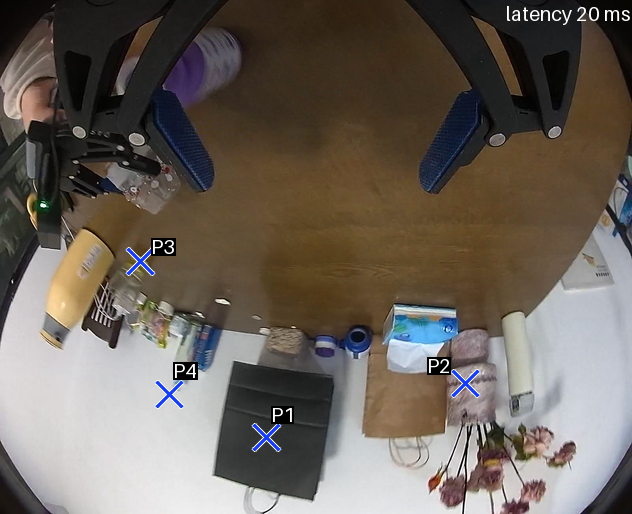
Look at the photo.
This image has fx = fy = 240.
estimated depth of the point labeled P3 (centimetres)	45.7
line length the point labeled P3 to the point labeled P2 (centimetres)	78.5
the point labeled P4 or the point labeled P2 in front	point labeled P2
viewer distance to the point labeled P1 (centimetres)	43.1
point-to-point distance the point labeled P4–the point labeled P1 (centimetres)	46.1
